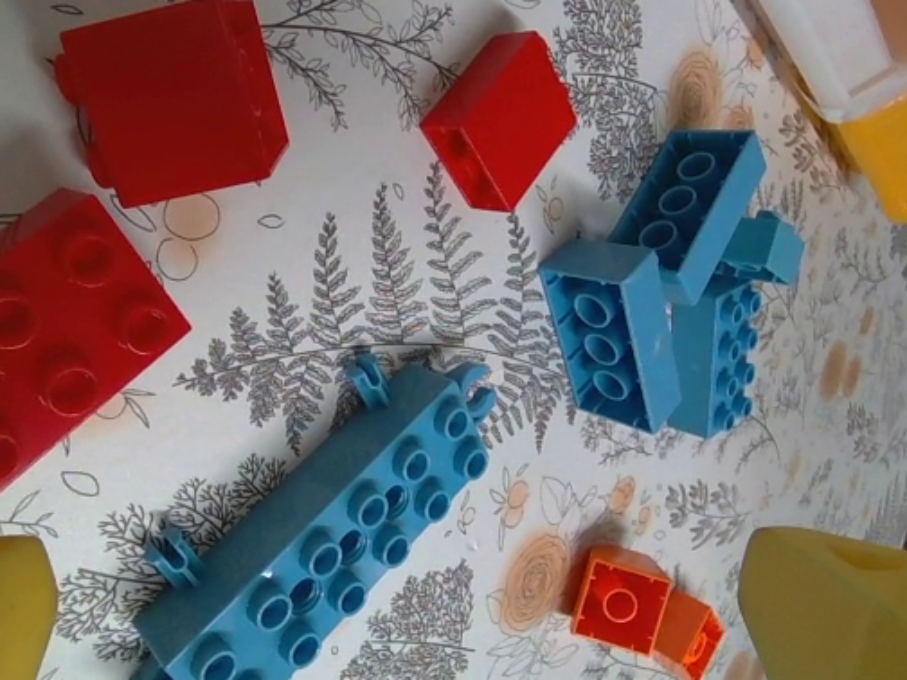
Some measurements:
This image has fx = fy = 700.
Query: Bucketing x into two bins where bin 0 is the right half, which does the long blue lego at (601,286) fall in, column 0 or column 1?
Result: column 0
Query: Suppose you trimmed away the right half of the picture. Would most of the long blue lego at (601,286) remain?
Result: no
